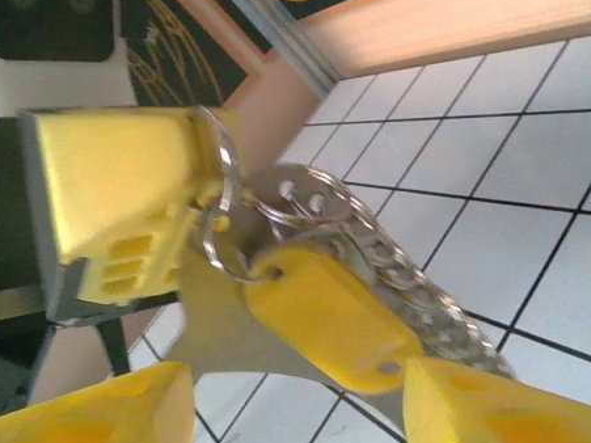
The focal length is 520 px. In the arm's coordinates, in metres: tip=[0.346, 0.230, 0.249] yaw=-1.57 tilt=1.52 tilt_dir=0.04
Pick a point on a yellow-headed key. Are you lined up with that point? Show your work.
Yellow-headed key: at (326, 319)
Spot straight below the gripper: below the picture
Offset right in the picture: about -0.001 m
Offset up in the picture: about 0.029 m
Picture right, in the arm's axes = (cos(yaw), sin(yaw)) = (cos(-1.57), sin(-1.57)) = (0.001, -1.000)
Picture up, in the arm's axes = (-sin(yaw), cos(yaw)) = (1.000, 0.001)
Move = offset right * picture right + offset up * picture up = -0.001 * (0.001, -1.000) + 0.029 * (1.000, 0.001) = (0.029, 0.001) m
Target = tip + move = (0.346, 0.230) + (0.029, 0.001) = (0.375, 0.231) m
Length of the move = sqrt(0.029^2 + 0.001^2) = 0.029 m
Lined up (within 0.02 m)? 0.029 >= 0.02, so no
